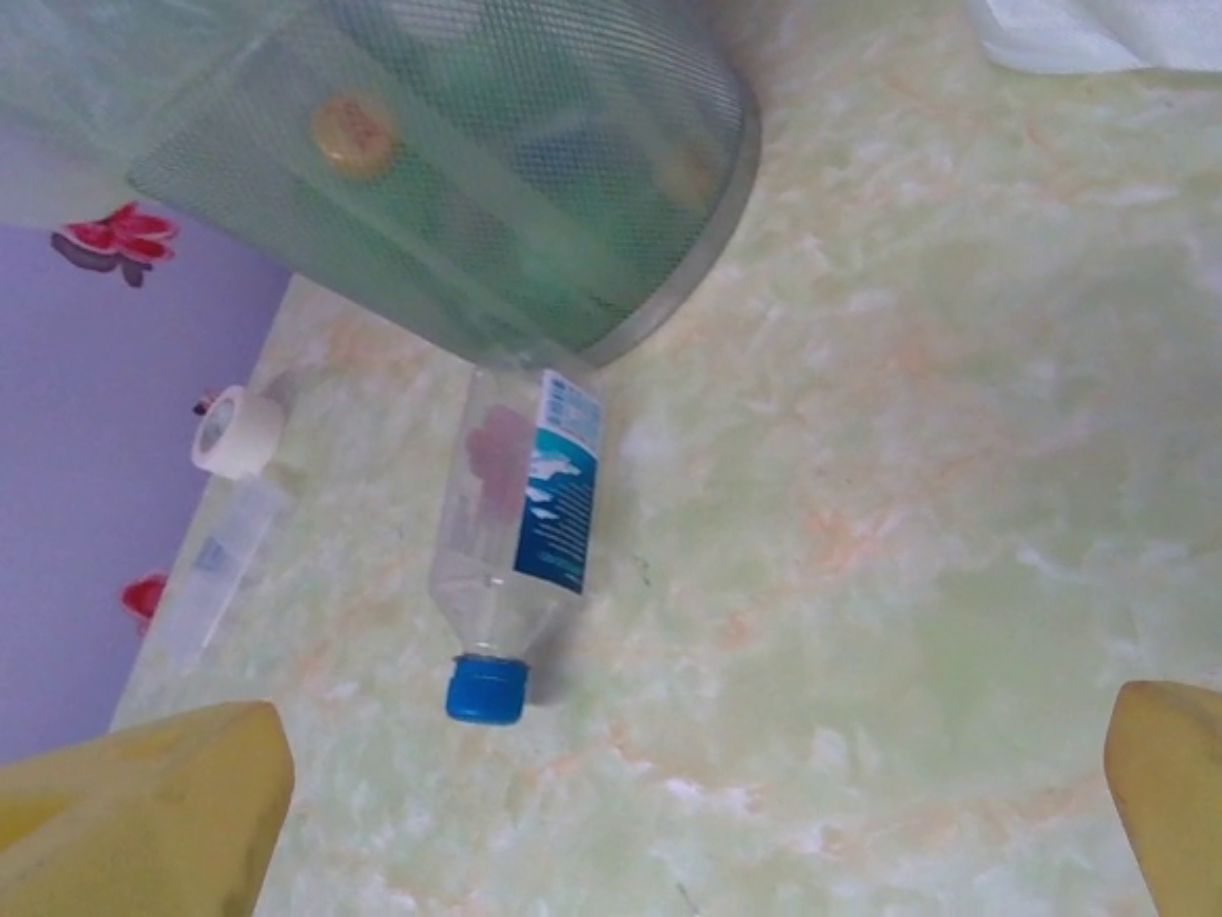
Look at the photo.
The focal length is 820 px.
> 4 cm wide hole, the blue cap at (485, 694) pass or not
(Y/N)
Y
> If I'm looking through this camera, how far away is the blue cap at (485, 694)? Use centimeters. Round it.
31 cm
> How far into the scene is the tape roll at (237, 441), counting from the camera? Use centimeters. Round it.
59 cm
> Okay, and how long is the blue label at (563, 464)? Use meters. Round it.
0.09 m
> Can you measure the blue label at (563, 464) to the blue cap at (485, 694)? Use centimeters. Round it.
10 cm
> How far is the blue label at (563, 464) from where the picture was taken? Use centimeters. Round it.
35 cm
